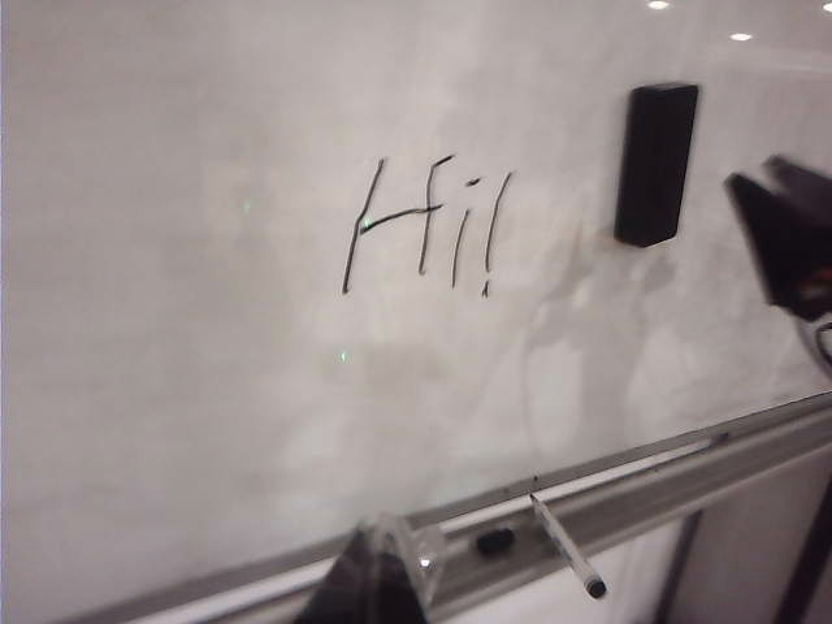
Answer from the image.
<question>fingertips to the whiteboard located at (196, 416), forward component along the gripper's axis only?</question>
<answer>8.7 in.</answer>
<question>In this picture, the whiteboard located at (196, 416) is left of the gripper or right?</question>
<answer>Left.</answer>
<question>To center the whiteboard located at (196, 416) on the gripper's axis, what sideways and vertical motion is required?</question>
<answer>5.3 in to the left / 6.0 in down.</answer>
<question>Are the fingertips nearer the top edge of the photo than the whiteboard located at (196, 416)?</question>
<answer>No.</answer>
